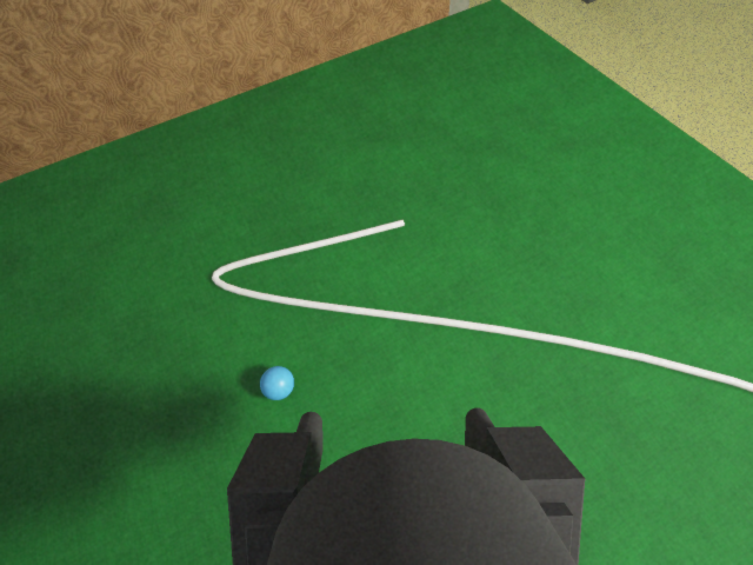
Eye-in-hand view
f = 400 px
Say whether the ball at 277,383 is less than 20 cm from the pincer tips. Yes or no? Yes.
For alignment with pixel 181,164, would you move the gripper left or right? From what I can see, left.
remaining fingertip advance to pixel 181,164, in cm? 32.0 cm in the pointing direction.
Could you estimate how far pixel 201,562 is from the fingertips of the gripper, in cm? About 20.0 cm.
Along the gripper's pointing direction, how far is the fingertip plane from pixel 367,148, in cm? About 30.8 cm, forward only.
